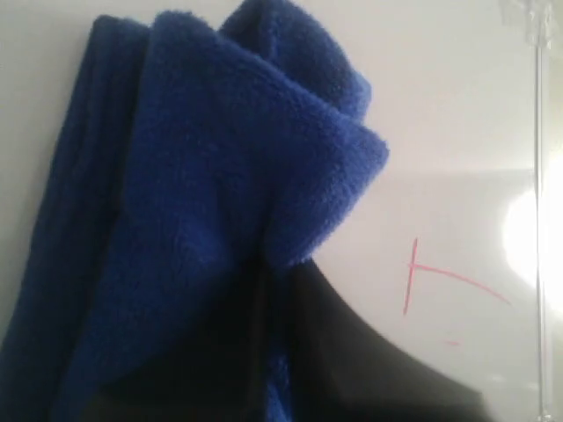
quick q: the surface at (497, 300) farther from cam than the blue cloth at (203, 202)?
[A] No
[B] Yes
B
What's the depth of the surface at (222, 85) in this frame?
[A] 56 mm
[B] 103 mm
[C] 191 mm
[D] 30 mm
B
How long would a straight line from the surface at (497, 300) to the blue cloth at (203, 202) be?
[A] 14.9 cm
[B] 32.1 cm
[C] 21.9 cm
C
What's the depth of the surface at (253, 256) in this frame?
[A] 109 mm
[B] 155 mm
A
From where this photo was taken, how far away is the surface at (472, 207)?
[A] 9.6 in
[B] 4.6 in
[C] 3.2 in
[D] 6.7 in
A
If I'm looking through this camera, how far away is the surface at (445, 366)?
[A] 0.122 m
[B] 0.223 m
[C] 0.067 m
B
